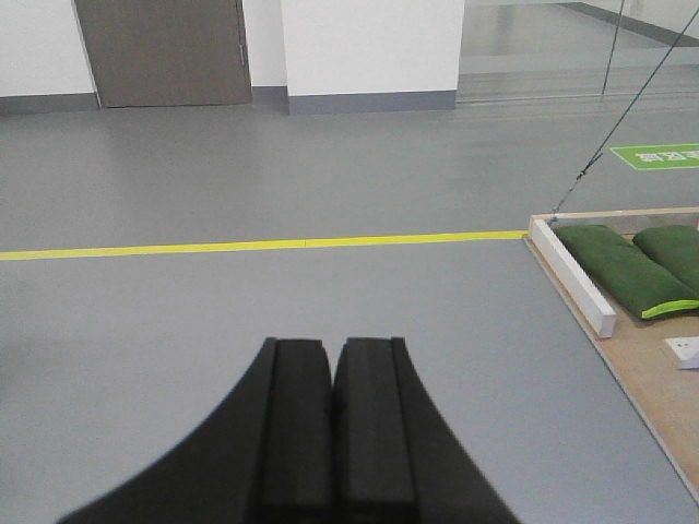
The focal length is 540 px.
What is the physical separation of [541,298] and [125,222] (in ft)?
4.974

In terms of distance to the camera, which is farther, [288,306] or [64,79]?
[64,79]

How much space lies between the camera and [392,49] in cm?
296.4

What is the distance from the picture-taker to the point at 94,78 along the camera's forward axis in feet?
10.728

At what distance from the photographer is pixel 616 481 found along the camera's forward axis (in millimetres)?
1061

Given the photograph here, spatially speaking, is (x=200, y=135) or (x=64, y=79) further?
(x=64, y=79)

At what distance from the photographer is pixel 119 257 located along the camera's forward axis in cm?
186.1

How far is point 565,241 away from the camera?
67.49 inches

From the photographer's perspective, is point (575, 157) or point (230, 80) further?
point (230, 80)

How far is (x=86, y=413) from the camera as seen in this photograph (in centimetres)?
126.1

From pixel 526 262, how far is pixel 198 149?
1.722 meters

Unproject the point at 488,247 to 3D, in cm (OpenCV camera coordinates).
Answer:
(51.9, 3.5, 181.9)

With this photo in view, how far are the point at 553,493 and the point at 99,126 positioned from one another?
2.937 meters

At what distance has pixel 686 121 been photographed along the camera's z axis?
280.1 centimetres

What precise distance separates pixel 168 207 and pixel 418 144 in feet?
4.078

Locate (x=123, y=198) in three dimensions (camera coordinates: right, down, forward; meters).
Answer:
(-0.885, -0.162, 2.269)

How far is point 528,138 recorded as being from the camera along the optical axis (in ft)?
8.840

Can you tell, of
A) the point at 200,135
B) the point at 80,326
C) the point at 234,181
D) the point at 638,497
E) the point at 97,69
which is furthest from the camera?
the point at 97,69

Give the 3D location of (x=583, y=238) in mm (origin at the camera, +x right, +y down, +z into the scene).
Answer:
(771, 5, 1674)

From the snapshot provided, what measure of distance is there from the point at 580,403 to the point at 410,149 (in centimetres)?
161.5

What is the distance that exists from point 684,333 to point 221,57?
107.80 inches

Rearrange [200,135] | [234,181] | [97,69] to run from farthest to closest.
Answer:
[97,69] → [200,135] → [234,181]

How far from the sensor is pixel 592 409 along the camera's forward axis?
1215mm
